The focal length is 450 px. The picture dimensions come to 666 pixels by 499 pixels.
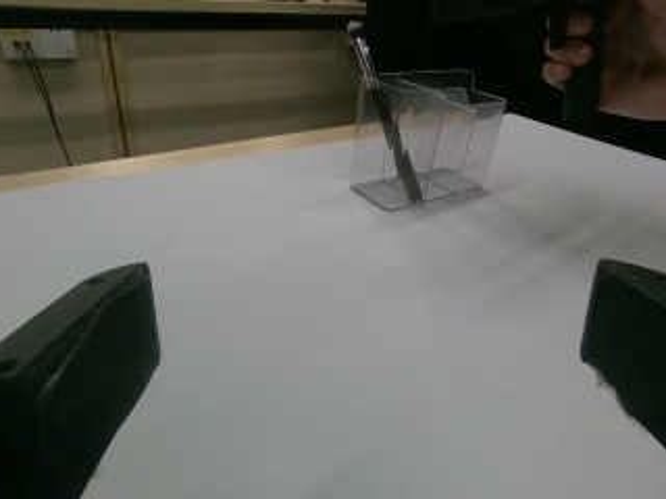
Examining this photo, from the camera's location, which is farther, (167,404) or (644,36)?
(644,36)

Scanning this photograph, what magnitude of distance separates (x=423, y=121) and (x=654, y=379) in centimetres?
30.4

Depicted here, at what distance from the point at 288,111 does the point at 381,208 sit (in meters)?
1.436

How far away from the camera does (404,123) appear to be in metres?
0.349

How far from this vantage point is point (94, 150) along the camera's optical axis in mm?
1373

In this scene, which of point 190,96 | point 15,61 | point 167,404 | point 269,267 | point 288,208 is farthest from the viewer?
point 190,96

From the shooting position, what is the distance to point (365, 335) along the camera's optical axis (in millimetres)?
253

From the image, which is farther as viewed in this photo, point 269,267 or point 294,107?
point 294,107

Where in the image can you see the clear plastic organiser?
(425, 136)

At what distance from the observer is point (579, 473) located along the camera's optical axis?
19.1 centimetres

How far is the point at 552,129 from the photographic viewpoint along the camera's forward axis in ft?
2.146

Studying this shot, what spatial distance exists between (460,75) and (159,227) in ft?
0.998

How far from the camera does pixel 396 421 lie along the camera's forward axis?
0.672 ft

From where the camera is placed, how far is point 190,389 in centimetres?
21.0

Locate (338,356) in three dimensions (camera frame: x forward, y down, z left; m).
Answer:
(0.236, 0.056, -0.003)

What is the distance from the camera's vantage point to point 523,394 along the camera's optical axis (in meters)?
0.225

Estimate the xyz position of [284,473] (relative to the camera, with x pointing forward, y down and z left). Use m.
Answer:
(0.179, 0.089, 0.020)

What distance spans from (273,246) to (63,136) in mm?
1269
